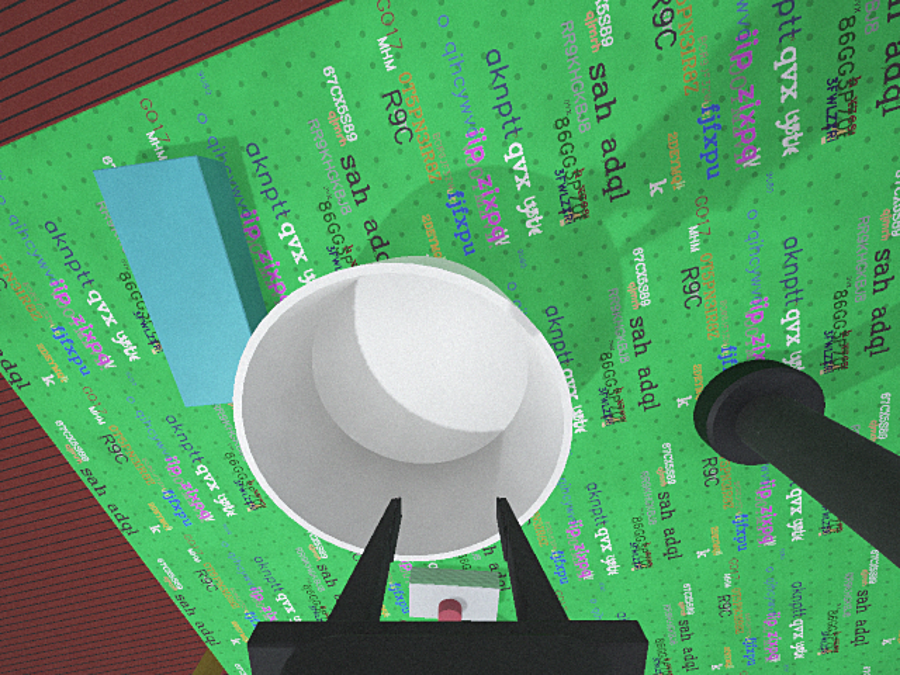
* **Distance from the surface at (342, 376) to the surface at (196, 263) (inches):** 5 in
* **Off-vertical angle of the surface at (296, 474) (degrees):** 3 degrees
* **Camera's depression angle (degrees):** 72 degrees
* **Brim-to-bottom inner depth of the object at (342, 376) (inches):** 3 in
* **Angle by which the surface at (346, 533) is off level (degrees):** 87 degrees
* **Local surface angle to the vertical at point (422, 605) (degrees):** 90 degrees
